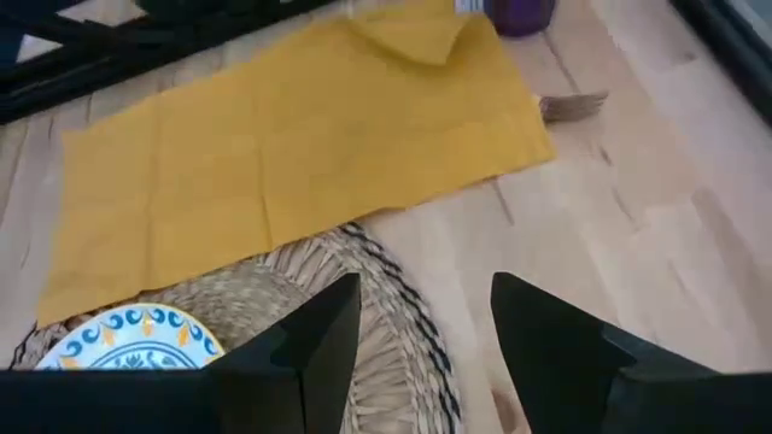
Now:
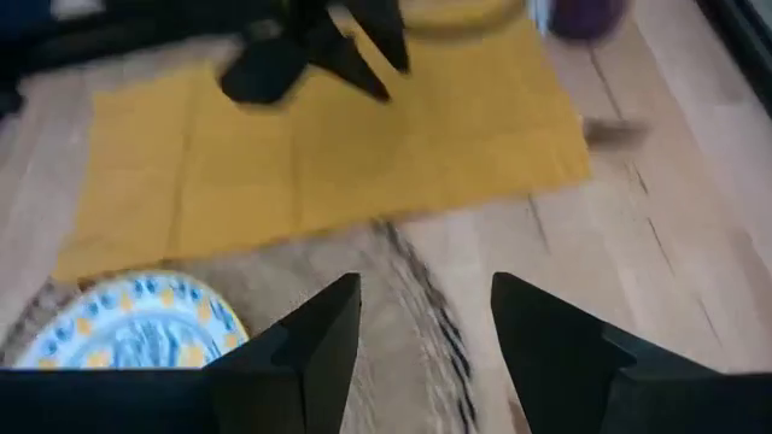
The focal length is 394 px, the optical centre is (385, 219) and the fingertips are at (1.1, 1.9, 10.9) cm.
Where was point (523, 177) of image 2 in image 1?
[485, 165]
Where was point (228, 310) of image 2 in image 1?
[207, 334]
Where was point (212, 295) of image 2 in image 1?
[191, 321]
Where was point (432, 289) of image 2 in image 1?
[405, 287]
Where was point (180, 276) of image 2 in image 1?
[159, 307]
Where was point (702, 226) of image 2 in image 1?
[668, 189]
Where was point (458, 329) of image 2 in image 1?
[435, 324]
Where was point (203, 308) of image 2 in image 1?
[183, 334]
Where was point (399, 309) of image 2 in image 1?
[375, 309]
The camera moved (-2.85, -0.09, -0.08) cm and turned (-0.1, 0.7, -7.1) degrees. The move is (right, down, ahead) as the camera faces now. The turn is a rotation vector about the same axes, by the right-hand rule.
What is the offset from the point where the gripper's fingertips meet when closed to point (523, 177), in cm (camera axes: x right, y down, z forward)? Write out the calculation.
Same point in image 1: (485, 165)
Lens distortion: small
Corrected for the turn = (485, 165) rotated by (0.1, -0.7, 7.1) degrees = (486, 177)
Parallax in x = 486 − 523 = -37 px
Pixels from centre = 486 − 385 = 101 px
Depth = (focal length × move right − pixels from centre × move ahead) / parallax = (394 × (-2.85) − 101 × (-0.08)) / (-37) = (-1122.9 − (-8.08)) / (-37) = -1114.82 / (-37) = 30.1 cm
Right of the camera = (x − centre x) × depth / focal length = (523 − 385) × 30.1 / 394 = 10.5 cm
Down from the camera = (y − centre y) × depth / focal length = (177 − 219) × 30.1 / 394 = -3.2 cm
Offset = (right, down, depth) − fingertips = (10.5, -3.2, 30.1) − (1.1, 1.9, 10.9) = (9.4, -5.1, 19.2) cm
If I closed now, would that point be between the fingertips? no
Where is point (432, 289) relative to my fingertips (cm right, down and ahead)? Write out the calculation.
Same point in image 1: (405, 287)
Lens distortion: small
Corrected for the turn = (405, 287) rotated by (0.1, -0.7, 7.1) degrees = (392, 288)
Parallax in x = 392 − 432 = -40 px
Pixels from centre = 392 − 385 = 7 px
Depth = (focal length × move right − pixels from centre × move ahead) / parallax = (394 × (-2.85) − 7 × (-0.08)) / (-40) = (-1122.9 − (-0.56)) / (-40) = -1122.34 / (-40) = 28.1 cm
Right of the camera = (x − centre x) × depth / focal length = (432 − 385) × 28.1 / 394 = 3.4 cm
Down from the camera = (y − centre y) × depth / focal length = (289 − 219) × 28.1 / 394 = 5.0 cm
Offset = (right, down, depth) − fingertips = (3.4, 5.0, 28.1) − (1.1, 1.9, 10.9) = (2.3, 3.1, 17.2) cm
If I closed now, would that point be between the fingertips? no
